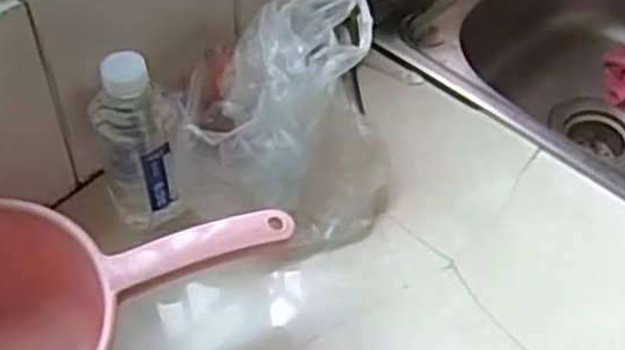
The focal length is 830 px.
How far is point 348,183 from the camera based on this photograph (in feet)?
2.067

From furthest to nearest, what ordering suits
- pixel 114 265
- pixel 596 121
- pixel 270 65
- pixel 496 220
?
pixel 596 121 → pixel 496 220 → pixel 270 65 → pixel 114 265

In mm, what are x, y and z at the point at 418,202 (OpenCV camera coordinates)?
(83, 21, 657)

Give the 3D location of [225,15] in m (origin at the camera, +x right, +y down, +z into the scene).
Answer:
(-0.068, -0.125, 0.647)

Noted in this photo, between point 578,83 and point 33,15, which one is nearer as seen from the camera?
point 33,15

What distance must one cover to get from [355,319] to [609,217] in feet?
0.725

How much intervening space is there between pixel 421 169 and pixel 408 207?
37mm

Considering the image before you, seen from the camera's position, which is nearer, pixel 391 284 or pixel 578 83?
pixel 391 284

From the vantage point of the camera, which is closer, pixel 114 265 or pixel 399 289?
pixel 114 265

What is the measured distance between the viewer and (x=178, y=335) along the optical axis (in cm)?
57.5

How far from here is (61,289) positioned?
60.4 centimetres

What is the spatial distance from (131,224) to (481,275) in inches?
10.45

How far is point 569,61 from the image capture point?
970 mm

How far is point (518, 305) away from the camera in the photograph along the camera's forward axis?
2.002 feet

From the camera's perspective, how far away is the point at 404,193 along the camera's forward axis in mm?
661

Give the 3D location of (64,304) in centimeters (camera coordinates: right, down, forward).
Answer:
(-17.9, 9.4, 60.5)

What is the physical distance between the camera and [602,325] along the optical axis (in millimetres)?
609

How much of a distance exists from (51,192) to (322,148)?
215 mm

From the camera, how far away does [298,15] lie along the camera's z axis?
60.3 cm

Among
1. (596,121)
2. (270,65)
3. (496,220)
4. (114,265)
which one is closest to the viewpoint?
(114,265)

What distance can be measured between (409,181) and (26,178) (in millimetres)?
294

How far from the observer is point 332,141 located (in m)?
0.681

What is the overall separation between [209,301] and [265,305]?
4.0cm
